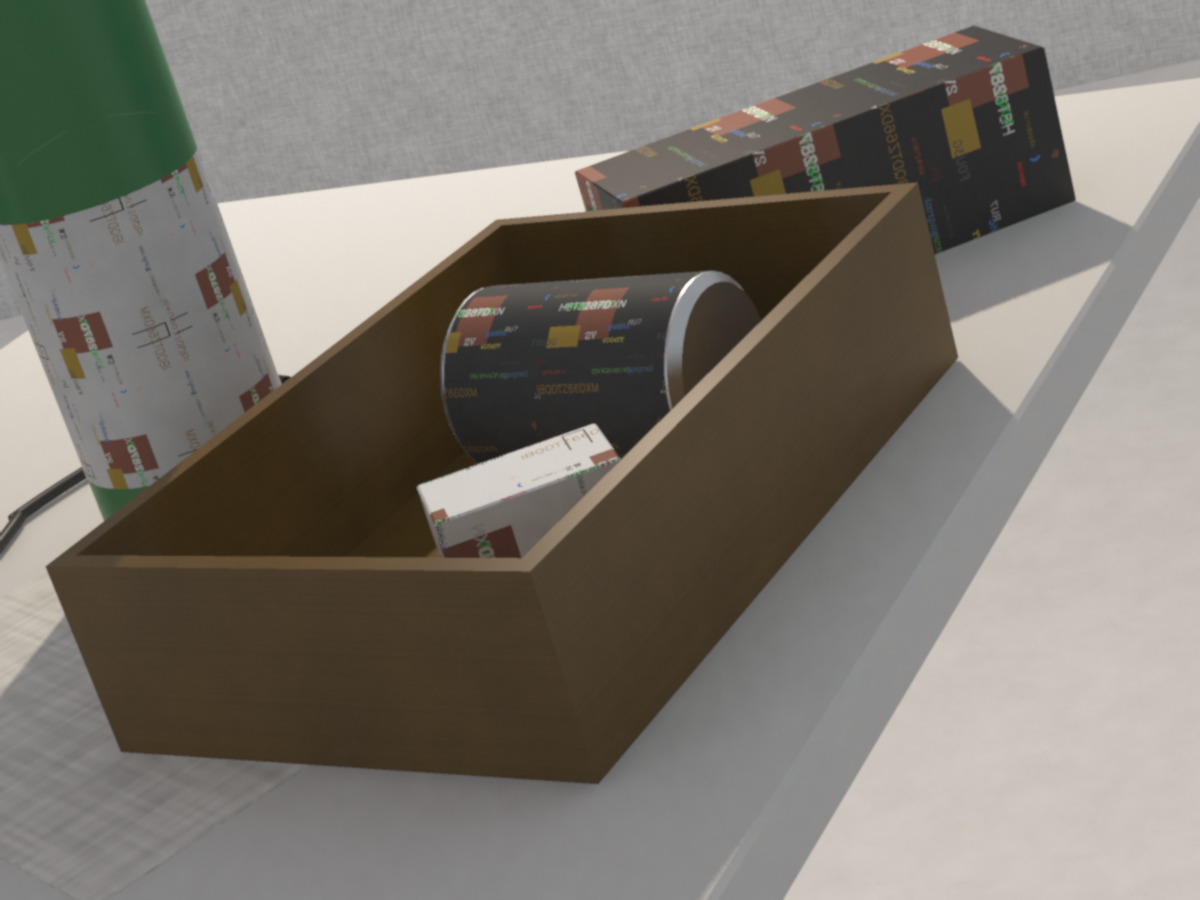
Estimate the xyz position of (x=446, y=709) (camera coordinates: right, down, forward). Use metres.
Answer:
(-0.048, 0.081, 0.758)

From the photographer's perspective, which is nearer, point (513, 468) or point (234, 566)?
point (234, 566)

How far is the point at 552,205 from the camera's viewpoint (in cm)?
130.9

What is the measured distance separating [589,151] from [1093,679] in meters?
2.244

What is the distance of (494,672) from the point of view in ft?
2.427

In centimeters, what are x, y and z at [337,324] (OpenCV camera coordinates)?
(-13.2, -6.3, 122.4)

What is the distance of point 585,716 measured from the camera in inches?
28.95

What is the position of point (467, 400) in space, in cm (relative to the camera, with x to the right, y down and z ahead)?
(-5.1, -1.9, 93.3)

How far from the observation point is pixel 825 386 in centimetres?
87.0

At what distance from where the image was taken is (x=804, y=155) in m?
1.046

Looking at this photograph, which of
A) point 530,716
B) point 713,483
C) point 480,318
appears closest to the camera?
point 530,716

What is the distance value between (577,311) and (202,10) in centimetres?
377.1

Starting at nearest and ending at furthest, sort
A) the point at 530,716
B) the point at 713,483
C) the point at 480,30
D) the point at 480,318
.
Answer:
1. the point at 530,716
2. the point at 713,483
3. the point at 480,318
4. the point at 480,30

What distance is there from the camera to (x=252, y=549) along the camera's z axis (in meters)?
0.898

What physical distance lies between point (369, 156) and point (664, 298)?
3772mm

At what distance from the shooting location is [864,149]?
105.4 centimetres

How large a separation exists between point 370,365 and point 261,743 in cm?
20.0

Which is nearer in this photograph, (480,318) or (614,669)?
(614,669)

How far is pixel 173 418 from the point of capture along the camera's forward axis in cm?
95.6

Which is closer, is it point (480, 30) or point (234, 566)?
point (234, 566)

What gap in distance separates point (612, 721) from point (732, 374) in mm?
134

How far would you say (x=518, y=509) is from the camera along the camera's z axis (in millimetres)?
813
